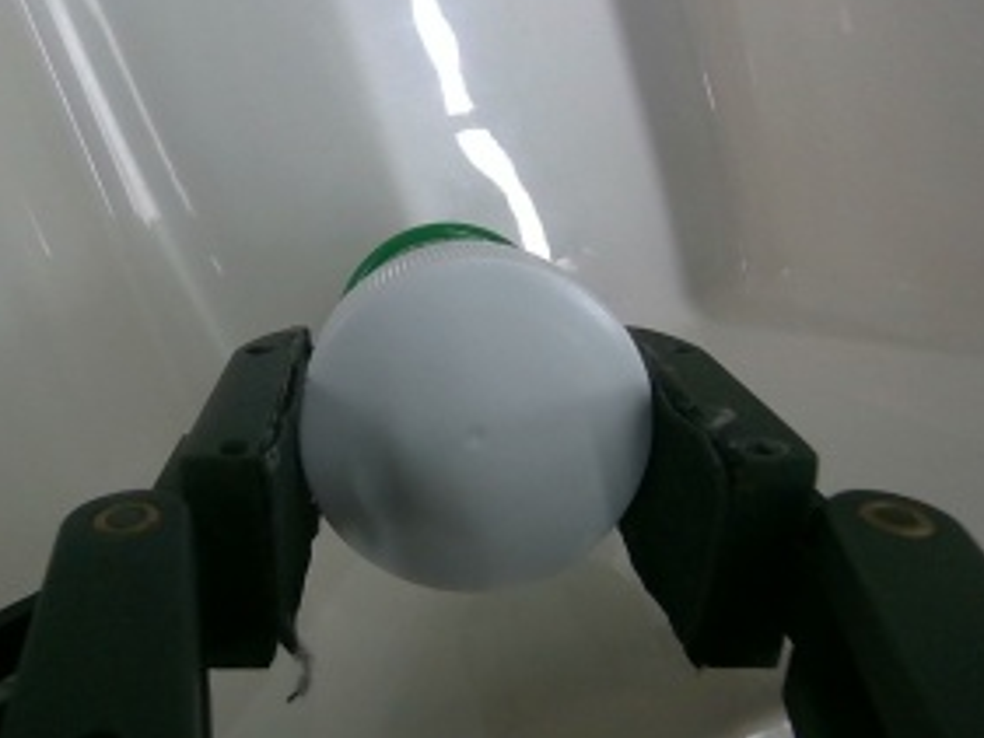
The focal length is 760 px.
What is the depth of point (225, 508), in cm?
7.3
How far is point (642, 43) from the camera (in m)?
0.188
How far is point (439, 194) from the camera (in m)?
0.190
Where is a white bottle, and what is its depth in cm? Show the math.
Pixel: (477, 389)
Endpoints: (392, 572), (556, 266)
Span in pixels = √((556 − 392)² + (572 − 266)²) = 347 px
Physical span ≈ 4.1 cm
Distance from the camera = focal length × physical span / span in pixels = 760 × 4.1 / 347 = 9.0 cm
